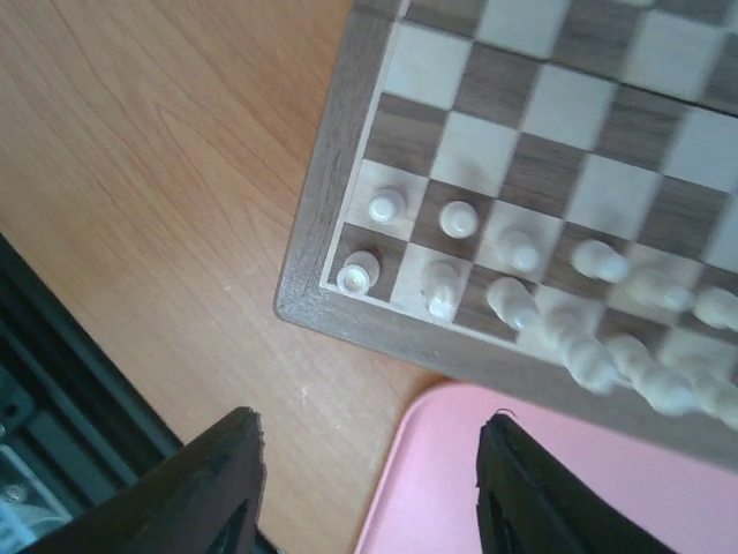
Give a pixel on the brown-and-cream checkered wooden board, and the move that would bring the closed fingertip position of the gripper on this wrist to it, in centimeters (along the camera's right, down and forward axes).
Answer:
(326,196), offset (-2.0, -7.0, 11.1)

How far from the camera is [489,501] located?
0.089 meters

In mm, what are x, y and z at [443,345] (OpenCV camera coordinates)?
(35, 32, 212)

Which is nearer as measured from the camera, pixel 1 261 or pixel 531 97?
pixel 531 97

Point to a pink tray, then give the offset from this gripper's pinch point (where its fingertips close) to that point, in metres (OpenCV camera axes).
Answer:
(645, 508), offset (0.145, 0.089, 0.142)

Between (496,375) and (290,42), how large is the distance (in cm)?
18.9

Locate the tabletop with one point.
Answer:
(140, 172)

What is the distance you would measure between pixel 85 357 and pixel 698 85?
13.31 inches

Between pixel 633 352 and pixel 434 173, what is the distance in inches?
4.46

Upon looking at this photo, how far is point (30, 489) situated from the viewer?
0.286 m

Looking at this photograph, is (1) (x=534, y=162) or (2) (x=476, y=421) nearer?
(1) (x=534, y=162)

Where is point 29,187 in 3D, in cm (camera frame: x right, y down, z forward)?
(-19.0, -4.9, 24.9)

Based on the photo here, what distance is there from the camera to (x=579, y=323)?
195 millimetres

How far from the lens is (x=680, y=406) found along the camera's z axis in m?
0.156

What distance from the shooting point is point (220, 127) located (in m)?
0.231

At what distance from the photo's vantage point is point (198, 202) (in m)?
0.239

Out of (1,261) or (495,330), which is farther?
(1,261)

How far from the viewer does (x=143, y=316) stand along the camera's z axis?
0.837 ft

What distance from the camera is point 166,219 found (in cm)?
24.3
